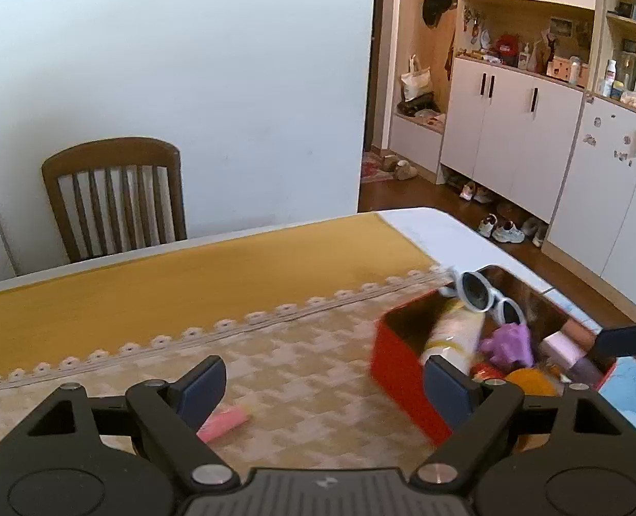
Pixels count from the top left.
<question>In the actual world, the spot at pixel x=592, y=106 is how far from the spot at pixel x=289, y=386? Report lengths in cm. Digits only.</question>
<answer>197.2</answer>
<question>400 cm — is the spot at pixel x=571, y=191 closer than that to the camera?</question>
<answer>yes</answer>
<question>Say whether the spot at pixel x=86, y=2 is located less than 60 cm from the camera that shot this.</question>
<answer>no</answer>
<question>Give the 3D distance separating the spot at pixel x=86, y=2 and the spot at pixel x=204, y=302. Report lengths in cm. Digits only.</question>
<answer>92.0</answer>
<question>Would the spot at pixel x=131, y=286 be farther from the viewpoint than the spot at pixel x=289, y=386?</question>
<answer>yes</answer>
